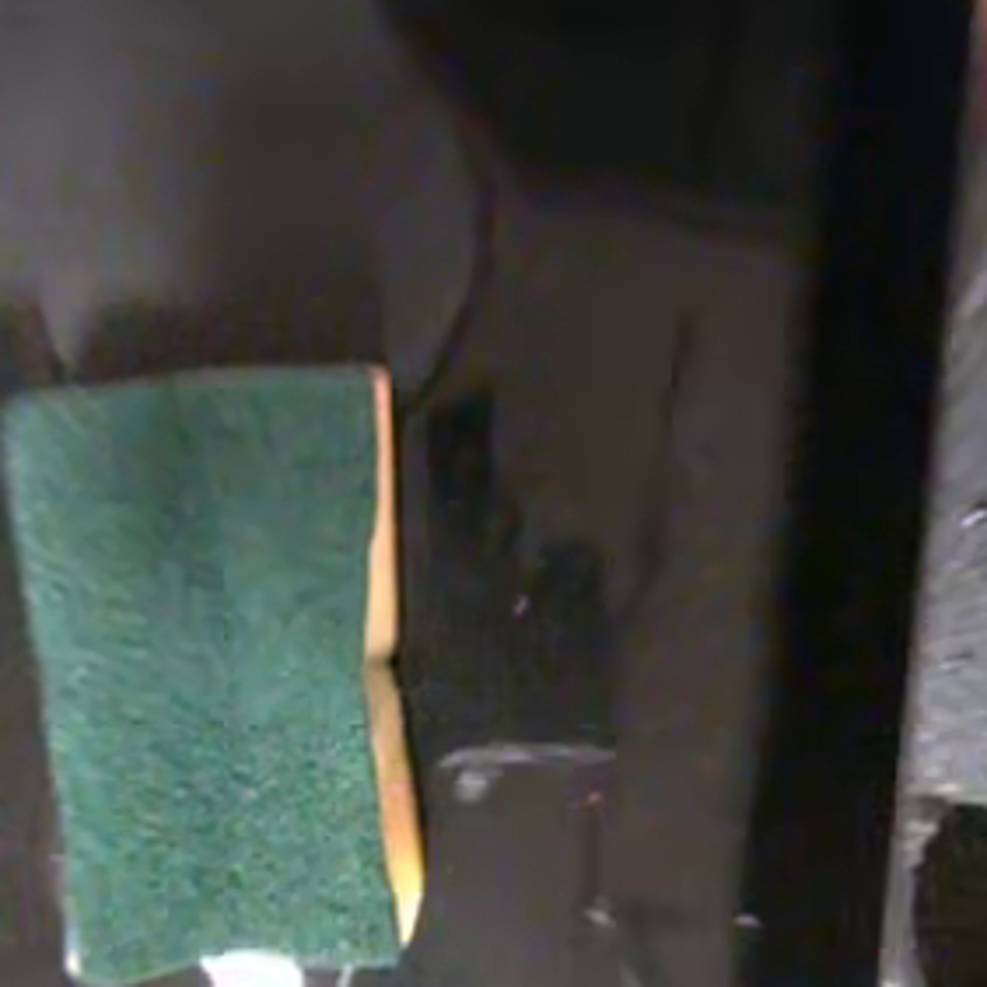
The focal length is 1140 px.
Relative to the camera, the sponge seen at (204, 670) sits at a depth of 0.167m.
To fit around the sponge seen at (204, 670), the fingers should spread 0.051m.
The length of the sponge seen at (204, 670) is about 0.087m.
